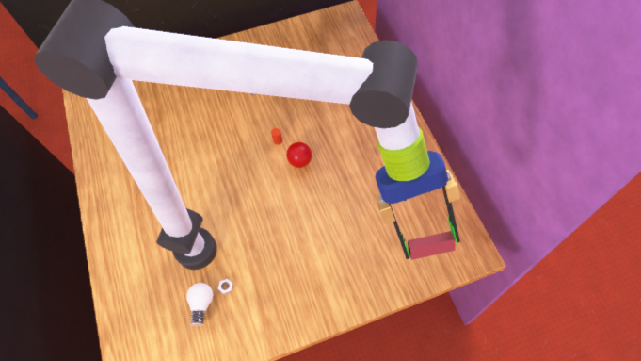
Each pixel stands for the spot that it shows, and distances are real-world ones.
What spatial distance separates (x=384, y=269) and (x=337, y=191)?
0.200m

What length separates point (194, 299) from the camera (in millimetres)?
880

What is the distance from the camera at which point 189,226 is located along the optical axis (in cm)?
84.4

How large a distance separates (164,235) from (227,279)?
0.159 m

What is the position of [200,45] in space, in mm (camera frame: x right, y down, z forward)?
(-112, -125, 450)

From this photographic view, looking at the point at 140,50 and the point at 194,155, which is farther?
the point at 194,155

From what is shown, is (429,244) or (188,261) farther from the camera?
(188,261)

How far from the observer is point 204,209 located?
40.11 inches

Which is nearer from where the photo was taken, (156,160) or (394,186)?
(394,186)

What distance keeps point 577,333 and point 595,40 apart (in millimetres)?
1202

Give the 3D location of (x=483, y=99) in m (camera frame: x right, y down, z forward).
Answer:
(0.331, -0.165, 0.942)

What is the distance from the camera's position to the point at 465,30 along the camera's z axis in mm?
927

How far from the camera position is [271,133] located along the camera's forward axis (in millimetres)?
1060

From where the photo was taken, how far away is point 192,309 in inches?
34.68

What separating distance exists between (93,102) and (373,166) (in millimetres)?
660

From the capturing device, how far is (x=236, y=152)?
1.085 m

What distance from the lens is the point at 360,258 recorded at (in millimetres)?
947
